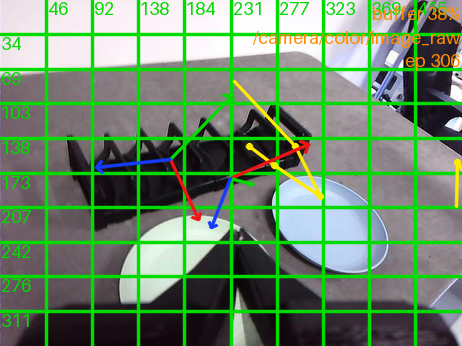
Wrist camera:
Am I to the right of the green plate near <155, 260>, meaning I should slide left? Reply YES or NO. YES
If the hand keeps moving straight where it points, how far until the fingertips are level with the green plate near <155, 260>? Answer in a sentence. The fingertips would draw even with the green plate near <155, 260> after a forward move of 25.4 cm.
